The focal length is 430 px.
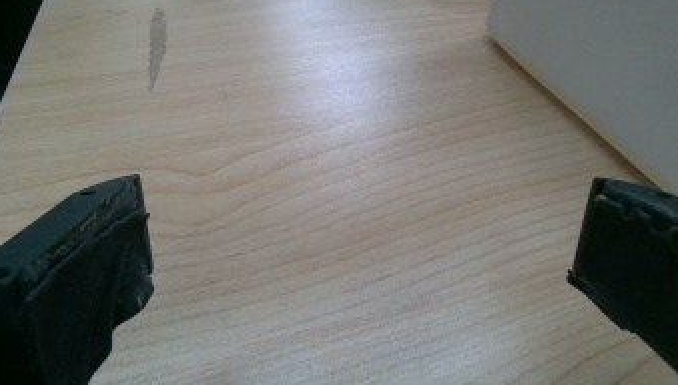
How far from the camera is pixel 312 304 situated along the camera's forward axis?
0.136 m

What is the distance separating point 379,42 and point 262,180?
0.125 meters

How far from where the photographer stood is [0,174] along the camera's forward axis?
0.557 ft

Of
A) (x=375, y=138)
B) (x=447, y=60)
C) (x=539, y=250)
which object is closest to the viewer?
(x=539, y=250)

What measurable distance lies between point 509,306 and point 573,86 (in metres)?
0.117

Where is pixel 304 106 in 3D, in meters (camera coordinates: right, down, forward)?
(-0.017, -0.041, 0.206)

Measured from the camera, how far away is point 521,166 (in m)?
0.183

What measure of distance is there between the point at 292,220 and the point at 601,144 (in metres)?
0.141

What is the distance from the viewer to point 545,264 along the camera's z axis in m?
0.150

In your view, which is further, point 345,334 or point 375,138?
point 375,138

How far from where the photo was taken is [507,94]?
0.218 meters

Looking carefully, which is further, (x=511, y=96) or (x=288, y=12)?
(x=288, y=12)

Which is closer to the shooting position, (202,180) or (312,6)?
(202,180)

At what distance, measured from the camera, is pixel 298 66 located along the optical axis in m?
0.231

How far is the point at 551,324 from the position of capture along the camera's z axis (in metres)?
0.135

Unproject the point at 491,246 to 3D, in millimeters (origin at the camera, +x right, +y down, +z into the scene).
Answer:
(53, 19, 155)

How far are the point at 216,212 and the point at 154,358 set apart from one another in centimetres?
5.6

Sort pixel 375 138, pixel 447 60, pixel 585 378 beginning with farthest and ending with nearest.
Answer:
pixel 447 60 → pixel 375 138 → pixel 585 378

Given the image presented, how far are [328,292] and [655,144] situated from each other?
13.7cm

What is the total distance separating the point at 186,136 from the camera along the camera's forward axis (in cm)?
19.0

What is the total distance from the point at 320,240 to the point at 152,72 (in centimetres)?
14.1

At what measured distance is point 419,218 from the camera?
162 millimetres

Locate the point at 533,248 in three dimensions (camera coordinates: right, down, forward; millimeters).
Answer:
(68, 19, 155)
